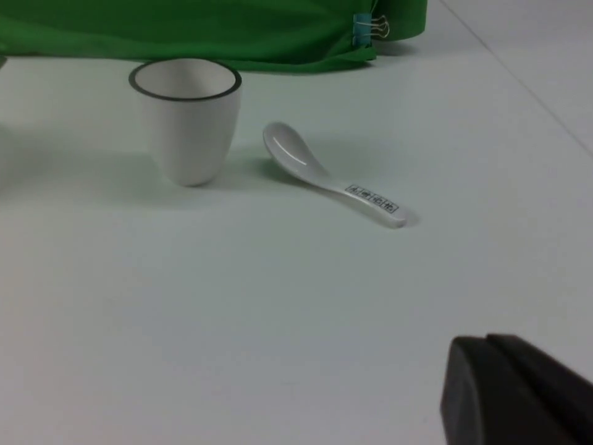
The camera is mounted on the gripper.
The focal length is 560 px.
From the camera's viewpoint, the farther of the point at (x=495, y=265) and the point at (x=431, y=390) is the point at (x=495, y=265).
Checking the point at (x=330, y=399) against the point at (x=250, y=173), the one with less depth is the point at (x=330, y=399).
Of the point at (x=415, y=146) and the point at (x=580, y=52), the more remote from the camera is the point at (x=580, y=52).
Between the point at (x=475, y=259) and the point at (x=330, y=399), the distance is 15.3 cm.
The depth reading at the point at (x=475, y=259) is 37.3 cm.
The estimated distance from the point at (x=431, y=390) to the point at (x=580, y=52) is 60.5 cm.
